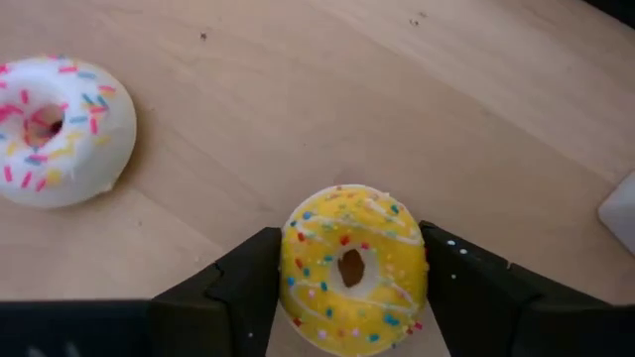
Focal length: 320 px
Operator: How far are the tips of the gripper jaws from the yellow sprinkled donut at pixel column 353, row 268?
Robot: 0.6 inches
